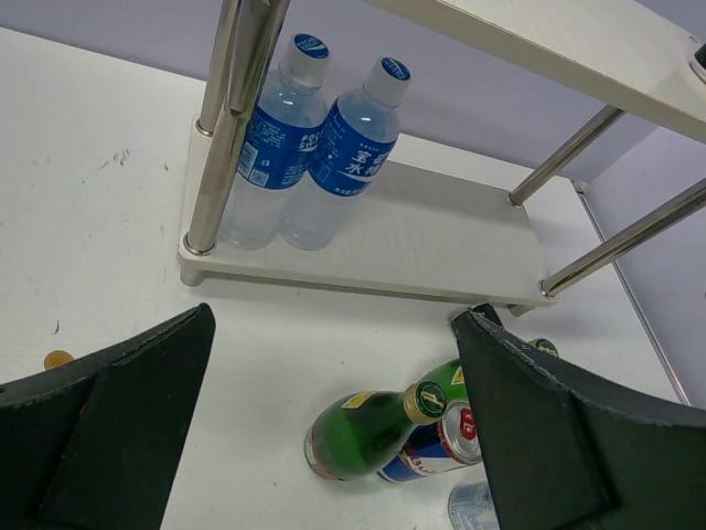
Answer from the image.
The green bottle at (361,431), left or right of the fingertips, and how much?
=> right by 13 mm
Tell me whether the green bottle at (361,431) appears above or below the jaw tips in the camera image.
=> below
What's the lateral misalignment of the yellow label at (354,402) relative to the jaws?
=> right by 8 mm
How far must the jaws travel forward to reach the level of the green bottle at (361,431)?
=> 34 mm
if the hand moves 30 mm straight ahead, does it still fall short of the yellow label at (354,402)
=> yep
